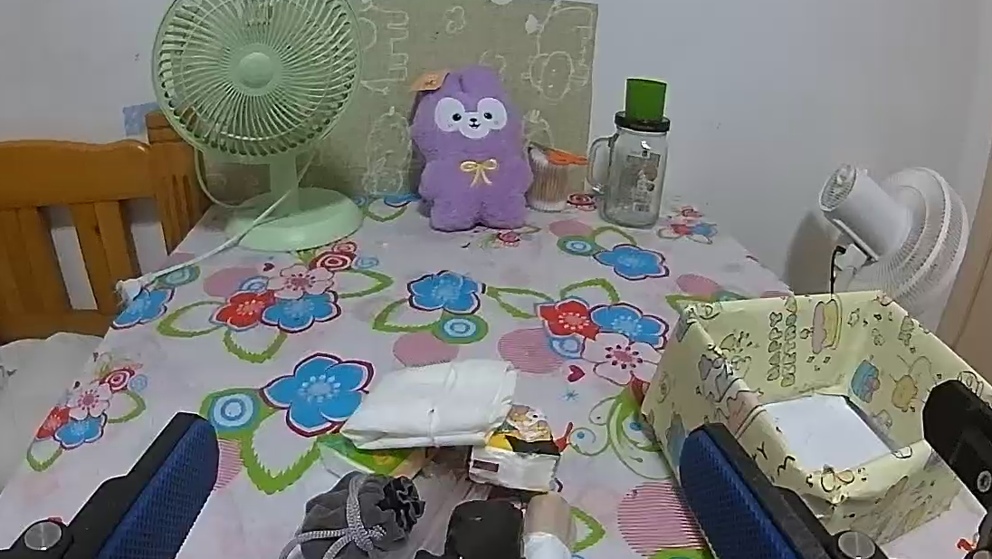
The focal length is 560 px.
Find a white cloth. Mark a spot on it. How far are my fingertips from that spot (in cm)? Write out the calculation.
Where the fingertips would meet: at (445, 404), depth: about 13.1 cm
White cloth: at (447, 404), depth: about 30.4 cm
Ahead = object depth - fingertip depth = 30.4 - 13.1 = 17.3 cm
Right of the fingertips: about 0.1 cm
Down from the fingertips: about 4.6 cm
Distance = sqrt(ahead^2 + right^2 + down^2) = sqrt(17.3^2 + 0.1^2 + 4.6^2) = 17.9 cm
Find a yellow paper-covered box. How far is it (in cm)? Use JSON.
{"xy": [814, 355], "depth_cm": 34.1}
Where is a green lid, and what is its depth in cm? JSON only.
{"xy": [643, 93], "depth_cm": 64.2}
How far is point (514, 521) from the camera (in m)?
0.25
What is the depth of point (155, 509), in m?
0.08
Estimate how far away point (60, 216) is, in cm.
74.5
